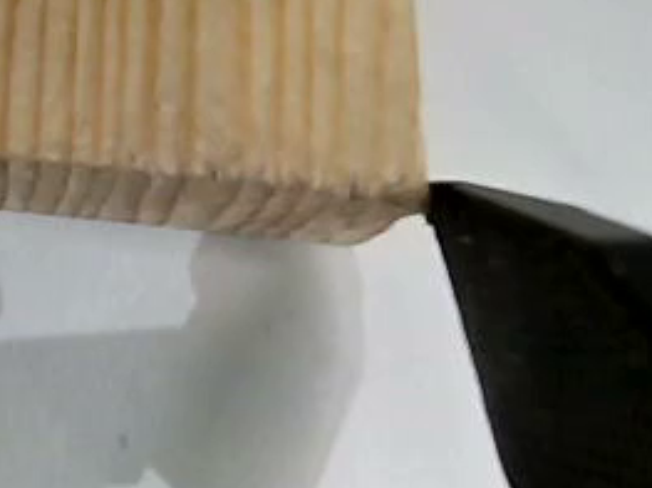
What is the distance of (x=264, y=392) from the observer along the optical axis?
12.7 cm

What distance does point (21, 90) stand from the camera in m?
0.087

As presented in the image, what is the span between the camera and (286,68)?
0.102 m

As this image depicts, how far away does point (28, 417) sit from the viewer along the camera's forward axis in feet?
0.365

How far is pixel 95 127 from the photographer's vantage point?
90mm

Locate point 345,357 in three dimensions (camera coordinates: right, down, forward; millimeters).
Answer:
(3, 19, 133)

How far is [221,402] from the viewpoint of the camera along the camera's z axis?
124 mm

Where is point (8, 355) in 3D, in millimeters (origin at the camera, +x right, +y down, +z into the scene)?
(-48, 17, 111)

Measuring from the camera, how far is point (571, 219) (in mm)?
85

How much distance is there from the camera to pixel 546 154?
15.2 centimetres

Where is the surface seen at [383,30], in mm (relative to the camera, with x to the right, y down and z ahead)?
(8, -31, 109)

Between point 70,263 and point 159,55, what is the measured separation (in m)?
0.041

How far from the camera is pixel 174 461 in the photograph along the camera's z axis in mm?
119

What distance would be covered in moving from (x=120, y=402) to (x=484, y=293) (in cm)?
5.9
